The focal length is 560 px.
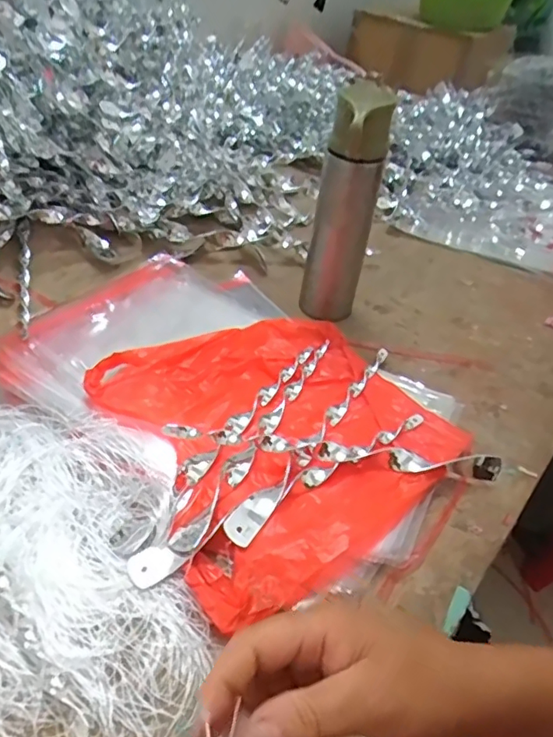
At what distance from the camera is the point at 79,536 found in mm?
409

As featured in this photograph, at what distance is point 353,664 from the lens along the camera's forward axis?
0.826 feet

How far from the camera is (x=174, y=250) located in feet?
2.561

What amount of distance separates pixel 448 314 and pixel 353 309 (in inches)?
4.77

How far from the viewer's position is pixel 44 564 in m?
0.386

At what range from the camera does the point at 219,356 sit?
583 millimetres

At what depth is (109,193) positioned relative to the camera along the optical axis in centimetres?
76.6

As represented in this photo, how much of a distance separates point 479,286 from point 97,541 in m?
0.620

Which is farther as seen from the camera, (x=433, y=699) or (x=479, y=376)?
(x=479, y=376)

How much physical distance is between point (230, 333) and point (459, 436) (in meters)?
0.257

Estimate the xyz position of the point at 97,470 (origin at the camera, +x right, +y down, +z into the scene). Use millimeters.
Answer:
(-149, 85, 465)

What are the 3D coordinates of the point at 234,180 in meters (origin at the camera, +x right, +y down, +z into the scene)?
(-0.064, -0.288, 0.851)

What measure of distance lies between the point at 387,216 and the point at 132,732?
0.827 meters

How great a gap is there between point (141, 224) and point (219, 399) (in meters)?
0.360

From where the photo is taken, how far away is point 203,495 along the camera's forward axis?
452 mm

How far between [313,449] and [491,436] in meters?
0.192

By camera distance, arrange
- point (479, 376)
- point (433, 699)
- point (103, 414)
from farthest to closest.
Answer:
point (479, 376), point (103, 414), point (433, 699)

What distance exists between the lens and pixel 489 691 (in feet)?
0.849

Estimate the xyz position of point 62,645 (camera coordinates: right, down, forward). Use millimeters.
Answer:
(-133, 173, 347)

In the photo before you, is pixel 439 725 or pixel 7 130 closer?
pixel 439 725

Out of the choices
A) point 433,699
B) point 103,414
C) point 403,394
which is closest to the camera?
point 433,699

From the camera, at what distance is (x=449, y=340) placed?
0.681 metres
